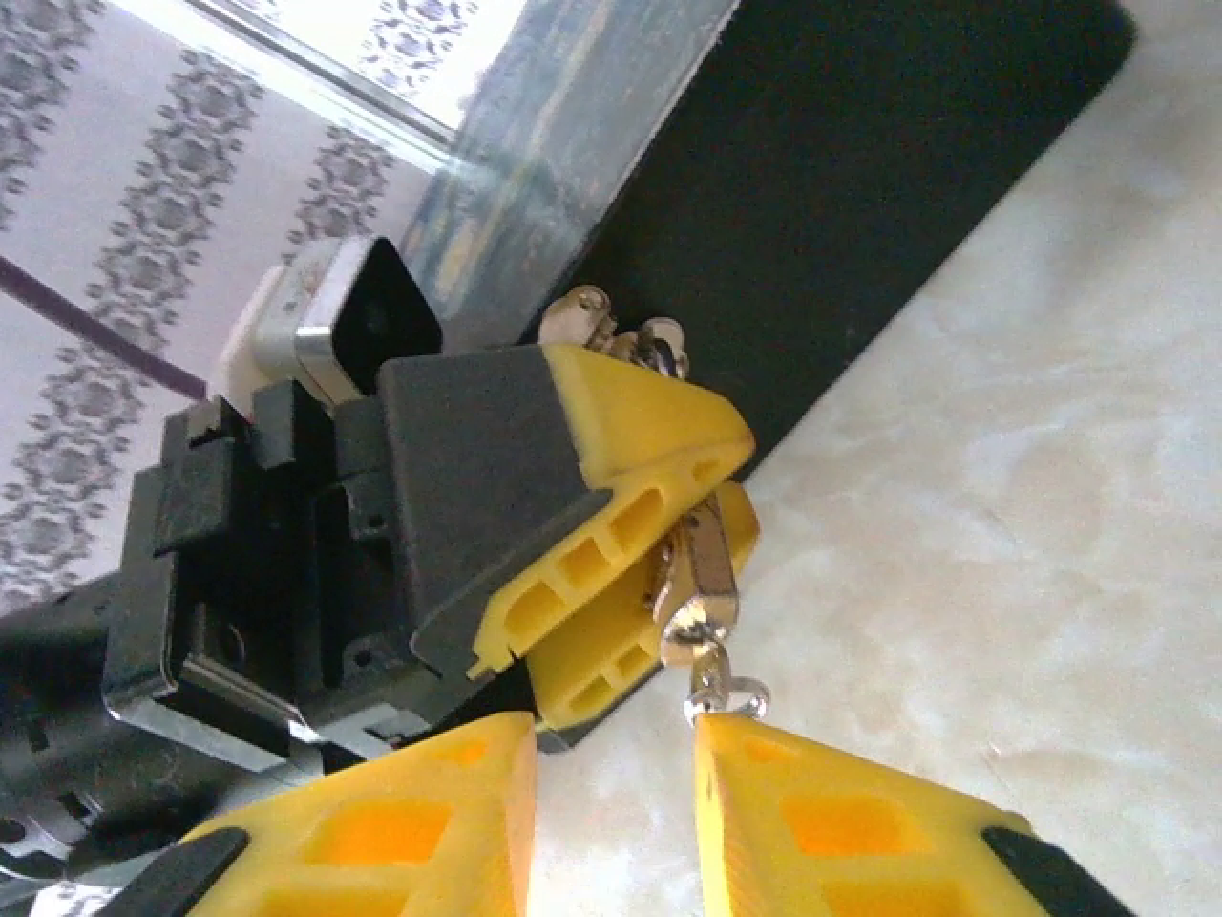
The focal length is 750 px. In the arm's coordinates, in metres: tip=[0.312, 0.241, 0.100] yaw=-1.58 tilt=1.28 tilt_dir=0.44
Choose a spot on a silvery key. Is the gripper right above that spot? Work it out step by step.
Silvery key: at (701, 558)
Going straight down, the gripper lands at: (1023, 815)
Error right in the picture: about -0.008 m
Error up in the picture: about 0.037 m
Picture right, in the arm's axes = (cos(yaw), sin(yaw)) = (cos(-1.58), sin(-1.58)) = (-0.009, -1.000)
Picture up, in the arm's axes = (-sin(yaw), cos(yaw)) = (1.000, -0.009)
Move = error right * picture right + error up * picture up = -0.008 * (-0.009, -1.000) + 0.037 * (1.000, -0.009) = (0.037, 0.008) m
New position = tip + move = (0.312, 0.241) + (0.037, 0.008) = (0.349, 0.249) m
Length of the move = sqrt(0.037^2 + 0.008^2) = 0.038 m
Lined up (within 0.02 m)? 0.038 >= 0.02, so no
